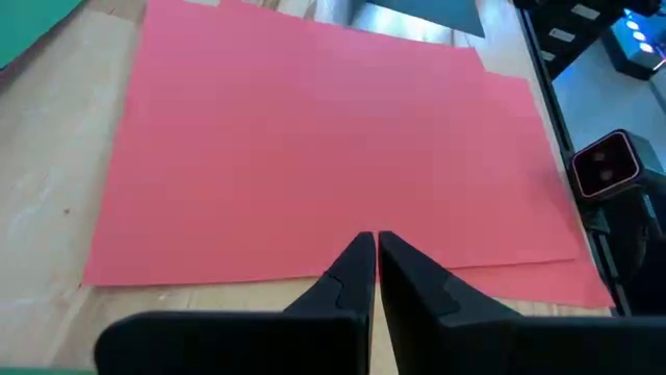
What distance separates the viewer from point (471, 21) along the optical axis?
1.270ft

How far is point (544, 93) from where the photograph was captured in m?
0.349

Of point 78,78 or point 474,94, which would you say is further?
point 474,94

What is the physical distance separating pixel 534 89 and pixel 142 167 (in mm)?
367

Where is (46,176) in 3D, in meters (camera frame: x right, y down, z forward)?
(-0.155, -0.008, 0.178)

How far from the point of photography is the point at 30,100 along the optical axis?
19.7cm

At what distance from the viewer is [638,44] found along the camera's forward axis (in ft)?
6.533

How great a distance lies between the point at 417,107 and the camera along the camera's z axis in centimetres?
28.5

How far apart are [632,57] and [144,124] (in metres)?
2.706

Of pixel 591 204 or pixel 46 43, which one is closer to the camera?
pixel 46 43

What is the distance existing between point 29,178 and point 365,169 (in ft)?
0.633

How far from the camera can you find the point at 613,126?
67.22 inches

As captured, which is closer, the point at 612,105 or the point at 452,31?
the point at 452,31

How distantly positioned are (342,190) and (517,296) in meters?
0.135

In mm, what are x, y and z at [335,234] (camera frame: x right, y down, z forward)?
(0, 27, 206)

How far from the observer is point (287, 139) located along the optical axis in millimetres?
233

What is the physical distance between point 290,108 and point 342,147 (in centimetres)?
4.8

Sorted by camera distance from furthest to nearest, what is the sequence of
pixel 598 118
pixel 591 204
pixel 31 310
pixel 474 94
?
1. pixel 598 118
2. pixel 474 94
3. pixel 591 204
4. pixel 31 310

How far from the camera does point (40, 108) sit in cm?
19.6

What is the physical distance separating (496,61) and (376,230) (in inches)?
10.23

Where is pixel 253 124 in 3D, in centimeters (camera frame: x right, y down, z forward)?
(-5.7, -4.6, 23.1)

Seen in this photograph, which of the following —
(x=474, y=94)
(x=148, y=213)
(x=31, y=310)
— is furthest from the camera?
(x=474, y=94)

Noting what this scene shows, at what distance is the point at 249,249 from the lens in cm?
18.8
